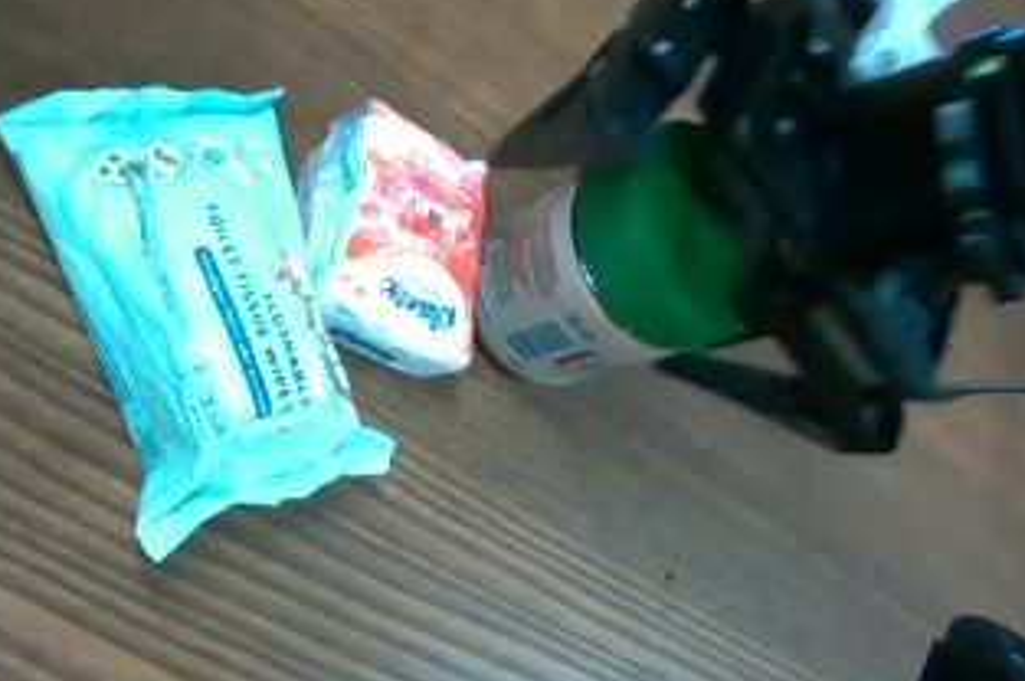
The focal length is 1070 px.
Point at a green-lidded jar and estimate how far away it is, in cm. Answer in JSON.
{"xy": [614, 266], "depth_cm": 30.2}
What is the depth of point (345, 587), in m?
0.315
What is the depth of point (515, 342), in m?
0.343
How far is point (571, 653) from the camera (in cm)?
35.2
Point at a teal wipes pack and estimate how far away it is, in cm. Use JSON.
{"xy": [194, 315], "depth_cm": 27.2}
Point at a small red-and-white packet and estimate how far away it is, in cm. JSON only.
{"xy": [401, 266], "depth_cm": 31.3}
